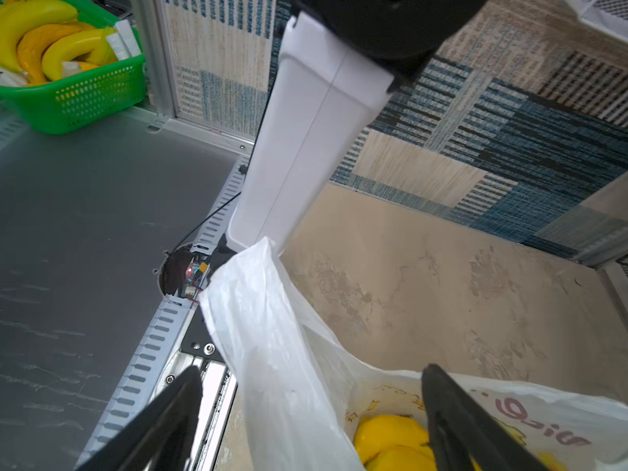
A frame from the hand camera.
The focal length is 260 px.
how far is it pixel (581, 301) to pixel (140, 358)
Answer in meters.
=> Measured point to point, pixel (581, 301) and pixel (140, 358) are 0.801 meters apart.
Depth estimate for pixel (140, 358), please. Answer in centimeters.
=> The camera is separated from pixel (140, 358) by 32.0 centimeters.
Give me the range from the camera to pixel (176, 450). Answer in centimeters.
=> Looking through the camera, pixel (176, 450) is about 8.2 centimeters away.
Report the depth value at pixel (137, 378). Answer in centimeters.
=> The depth of pixel (137, 378) is 30.9 centimeters.
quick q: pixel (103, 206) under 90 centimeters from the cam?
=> yes
